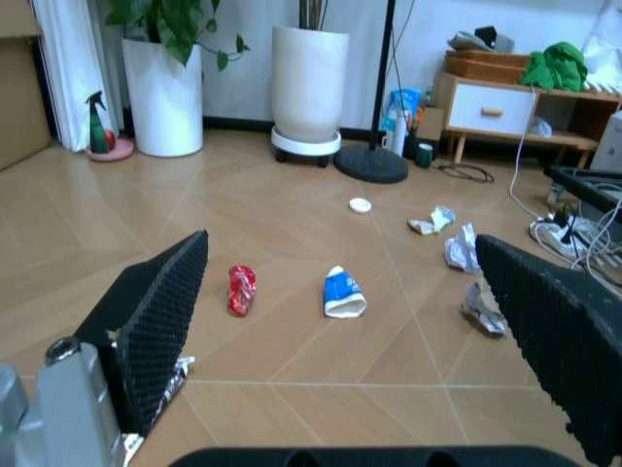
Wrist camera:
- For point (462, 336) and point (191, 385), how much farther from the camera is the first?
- ~0.6 ft
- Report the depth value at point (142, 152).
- ~5.4 ft
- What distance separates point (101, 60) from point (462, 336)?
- ~6.0 ft
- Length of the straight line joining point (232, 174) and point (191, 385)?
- ~3.3 ft
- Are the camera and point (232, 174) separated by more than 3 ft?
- Yes
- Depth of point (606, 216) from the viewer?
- ~4.2 ft
